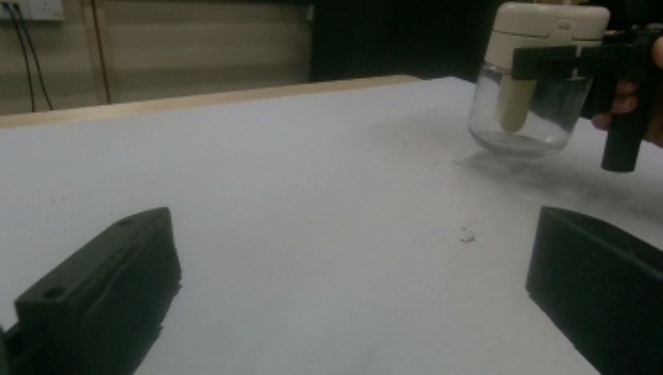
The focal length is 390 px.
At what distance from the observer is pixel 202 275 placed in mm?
206

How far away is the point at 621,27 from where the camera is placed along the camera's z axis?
0.325 meters

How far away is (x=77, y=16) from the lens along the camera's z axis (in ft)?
3.983

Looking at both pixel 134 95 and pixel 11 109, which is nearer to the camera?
pixel 11 109

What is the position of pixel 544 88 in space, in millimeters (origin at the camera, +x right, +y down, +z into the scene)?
(166, -77, 312)

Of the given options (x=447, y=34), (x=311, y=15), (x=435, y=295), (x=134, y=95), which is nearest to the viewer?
(x=435, y=295)

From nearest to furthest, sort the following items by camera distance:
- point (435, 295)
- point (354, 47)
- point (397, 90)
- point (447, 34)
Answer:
point (435, 295), point (397, 90), point (447, 34), point (354, 47)

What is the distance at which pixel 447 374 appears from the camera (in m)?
0.177

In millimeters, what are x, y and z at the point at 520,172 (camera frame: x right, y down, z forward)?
(184, -15, 386)

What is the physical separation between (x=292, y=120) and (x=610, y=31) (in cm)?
28.8

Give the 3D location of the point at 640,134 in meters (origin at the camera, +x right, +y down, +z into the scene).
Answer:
(0.246, -0.042, 0.320)

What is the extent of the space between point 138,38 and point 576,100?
1.438m

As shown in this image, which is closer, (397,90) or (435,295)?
(435,295)

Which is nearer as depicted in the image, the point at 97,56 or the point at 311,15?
the point at 97,56

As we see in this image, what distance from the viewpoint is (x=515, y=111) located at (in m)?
0.324

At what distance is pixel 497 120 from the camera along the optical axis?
0.335m

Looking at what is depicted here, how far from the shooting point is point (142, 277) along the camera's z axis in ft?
0.239

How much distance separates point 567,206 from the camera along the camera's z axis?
339 mm

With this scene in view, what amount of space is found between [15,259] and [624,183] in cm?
50.5

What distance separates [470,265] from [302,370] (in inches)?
5.23

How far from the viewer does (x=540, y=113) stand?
0.320 metres

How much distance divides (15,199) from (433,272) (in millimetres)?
268

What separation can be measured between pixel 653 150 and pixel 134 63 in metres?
1.477
